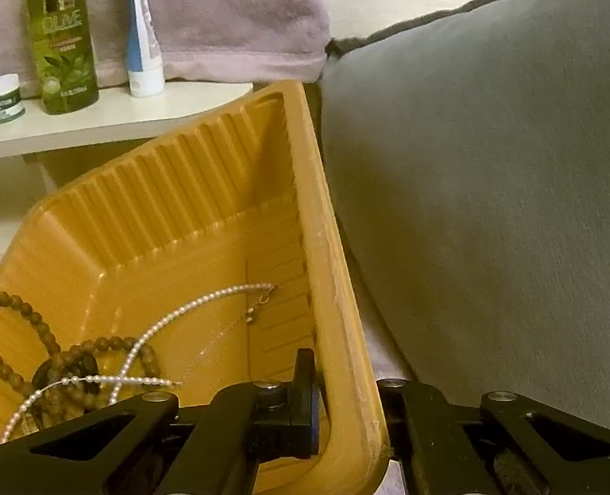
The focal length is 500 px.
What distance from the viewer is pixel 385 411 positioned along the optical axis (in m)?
0.096

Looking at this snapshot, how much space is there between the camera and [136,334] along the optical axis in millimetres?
269

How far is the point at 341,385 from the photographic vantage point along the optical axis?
4.00 inches

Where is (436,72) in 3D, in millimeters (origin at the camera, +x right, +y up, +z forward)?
(66, 89, 240)

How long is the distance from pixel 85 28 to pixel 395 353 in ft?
1.010

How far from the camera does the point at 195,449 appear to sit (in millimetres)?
72

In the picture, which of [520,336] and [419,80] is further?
[419,80]

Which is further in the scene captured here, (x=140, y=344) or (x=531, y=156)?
(x=140, y=344)

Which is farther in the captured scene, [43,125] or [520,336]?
[43,125]

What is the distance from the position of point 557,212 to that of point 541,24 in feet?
0.280

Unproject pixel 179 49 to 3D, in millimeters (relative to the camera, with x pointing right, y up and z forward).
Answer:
(-100, 155, 368)

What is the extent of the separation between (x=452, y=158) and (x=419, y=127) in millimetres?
30

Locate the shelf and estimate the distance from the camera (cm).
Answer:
[69,128], 32.1 cm

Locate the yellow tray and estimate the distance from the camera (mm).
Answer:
(190, 204), 320 mm

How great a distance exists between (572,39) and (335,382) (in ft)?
0.547

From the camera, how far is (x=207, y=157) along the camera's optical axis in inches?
12.03

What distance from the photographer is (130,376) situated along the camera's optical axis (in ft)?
0.768

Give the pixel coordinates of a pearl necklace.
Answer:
[155,327]

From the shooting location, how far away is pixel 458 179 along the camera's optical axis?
0.218 meters

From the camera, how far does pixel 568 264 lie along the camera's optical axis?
173 millimetres
